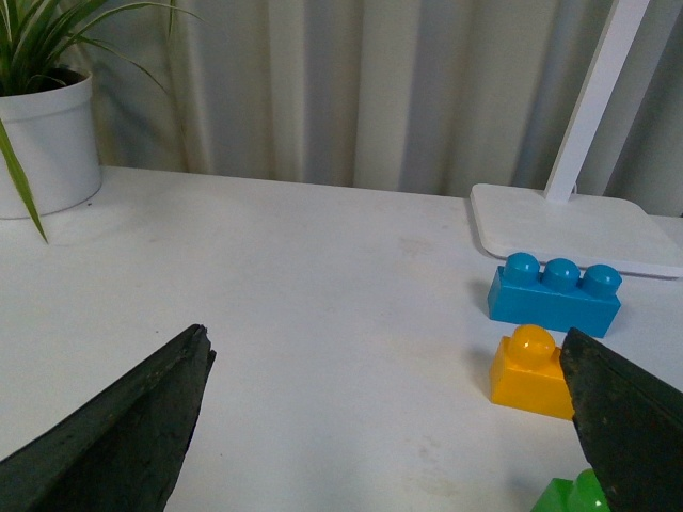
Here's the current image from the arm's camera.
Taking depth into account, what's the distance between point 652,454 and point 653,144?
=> 0.641 m
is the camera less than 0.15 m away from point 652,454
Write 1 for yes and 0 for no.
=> 1
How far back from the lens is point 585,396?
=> 0.089 m
